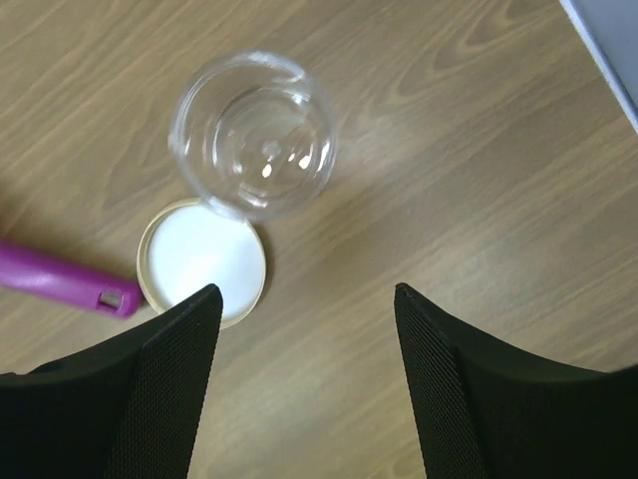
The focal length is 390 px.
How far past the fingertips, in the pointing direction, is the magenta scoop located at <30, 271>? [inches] Something like 2.3 in.
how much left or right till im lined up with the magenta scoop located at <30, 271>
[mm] For the magenta scoop located at <30, 271>: 171 mm to the left.
